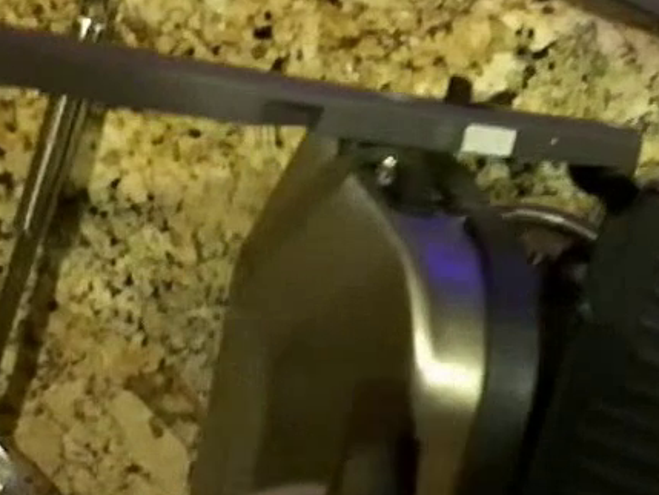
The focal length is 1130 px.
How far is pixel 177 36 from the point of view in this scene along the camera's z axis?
0.60 m

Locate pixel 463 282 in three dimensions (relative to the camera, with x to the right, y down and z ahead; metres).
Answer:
(0.035, 0.009, 0.288)

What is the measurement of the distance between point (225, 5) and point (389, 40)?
86 mm

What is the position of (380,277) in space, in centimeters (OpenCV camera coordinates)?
(1.4, 0.8, 30.4)

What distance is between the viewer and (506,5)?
0.54 metres

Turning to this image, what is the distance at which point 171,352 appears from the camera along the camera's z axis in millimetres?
633

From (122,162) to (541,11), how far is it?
0.766ft

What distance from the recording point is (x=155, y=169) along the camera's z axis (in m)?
0.61

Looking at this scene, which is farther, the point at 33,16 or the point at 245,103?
the point at 33,16

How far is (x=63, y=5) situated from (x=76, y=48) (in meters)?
0.31

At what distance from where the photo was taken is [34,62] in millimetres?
310

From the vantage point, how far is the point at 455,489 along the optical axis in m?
0.28

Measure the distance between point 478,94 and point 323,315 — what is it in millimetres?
251

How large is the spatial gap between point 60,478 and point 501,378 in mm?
453

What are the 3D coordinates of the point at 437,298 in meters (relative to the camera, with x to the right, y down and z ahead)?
(0.027, 0.013, 0.284)

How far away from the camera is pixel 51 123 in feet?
2.02

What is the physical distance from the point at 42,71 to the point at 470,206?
119mm

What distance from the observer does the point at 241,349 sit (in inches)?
15.62

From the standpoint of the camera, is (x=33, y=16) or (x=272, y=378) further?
(x=33, y=16)

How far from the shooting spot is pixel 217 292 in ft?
2.02
